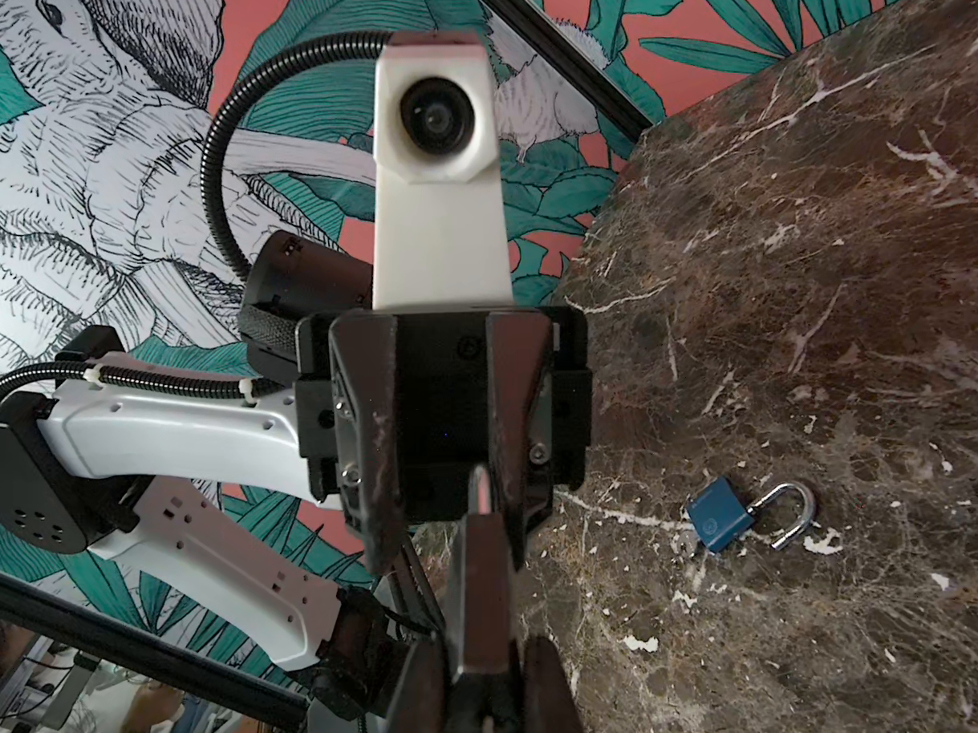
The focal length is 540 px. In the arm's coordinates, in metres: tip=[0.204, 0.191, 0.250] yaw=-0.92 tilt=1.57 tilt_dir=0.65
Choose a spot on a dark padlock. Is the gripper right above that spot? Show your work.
Dark padlock: at (477, 593)
Where the gripper would land: below the image
Gap right in the image ≈ 0.013 m
Gap up in the image ≈ 0.000 m
Image right, in the arm's axes = (cos(yaw), sin(yaw)) = (cos(-0.92), sin(-0.92)) = (0.606, -0.796)
Image up, in the arm's axes = (-sin(yaw), cos(yaw)) = (0.796, 0.606)
Move = gap right × image right + gap up × image up = 0.013 × (0.606, -0.796) + 0.000 × (0.796, 0.606) = (0.008, -0.010) m
Target = tip + move = (0.204, 0.191) + (0.008, -0.010) = (0.212, 0.181) m
Length of the move = √(0.008² + (-0.010)²) = 0.013 m
Lined up (within 0.02 m)? 0.013 < 0.02, so yes
